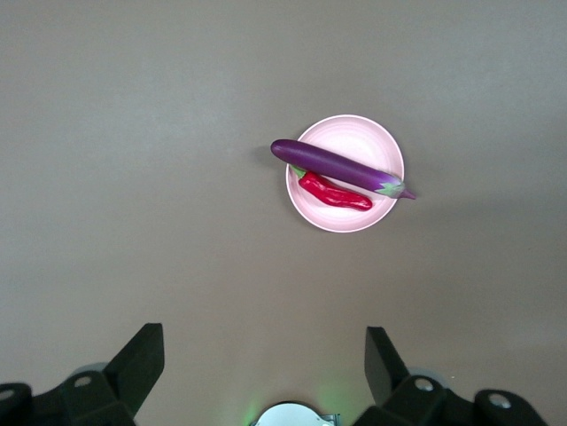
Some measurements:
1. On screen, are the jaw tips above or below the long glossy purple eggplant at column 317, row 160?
Below.
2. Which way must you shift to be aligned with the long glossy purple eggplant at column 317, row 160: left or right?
Right.
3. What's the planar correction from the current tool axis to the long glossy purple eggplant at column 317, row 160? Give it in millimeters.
59 millimeters right; 117 millimeters up.
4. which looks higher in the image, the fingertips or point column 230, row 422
The fingertips.
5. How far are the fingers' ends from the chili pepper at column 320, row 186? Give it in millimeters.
421 millimeters.
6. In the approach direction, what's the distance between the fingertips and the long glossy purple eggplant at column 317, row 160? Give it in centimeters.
38.5 centimeters.
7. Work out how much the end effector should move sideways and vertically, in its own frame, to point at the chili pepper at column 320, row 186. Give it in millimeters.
65 millimeters right; 76 millimeters up.
